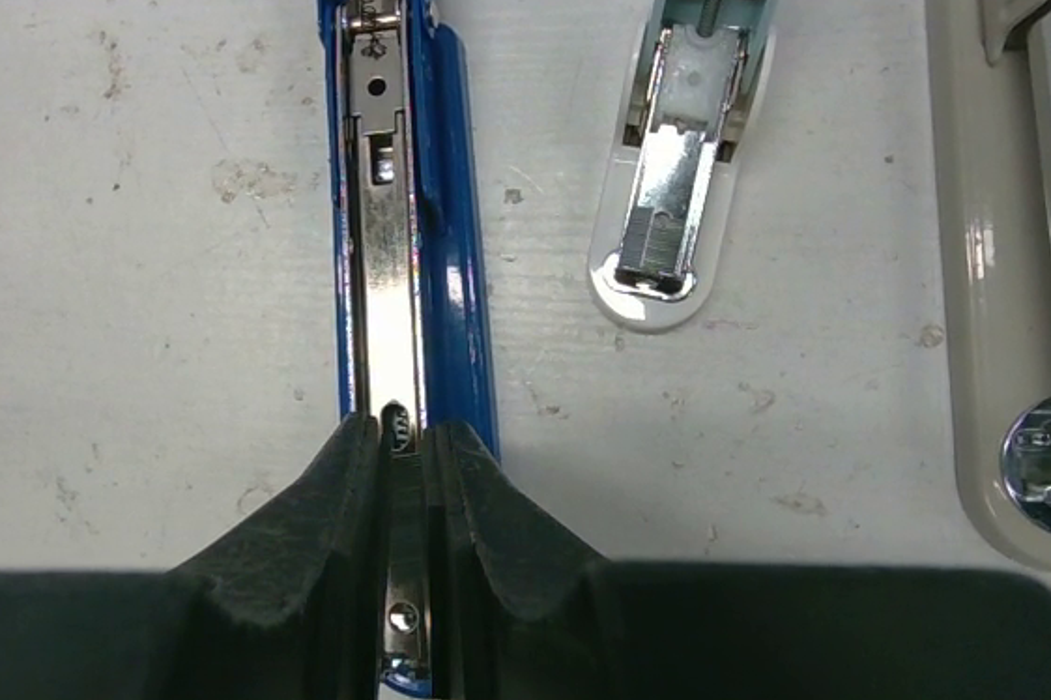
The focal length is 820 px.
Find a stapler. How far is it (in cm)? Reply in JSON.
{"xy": [700, 62], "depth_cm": 16.3}
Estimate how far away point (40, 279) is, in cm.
21.3
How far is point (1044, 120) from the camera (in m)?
0.15
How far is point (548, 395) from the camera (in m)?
0.19
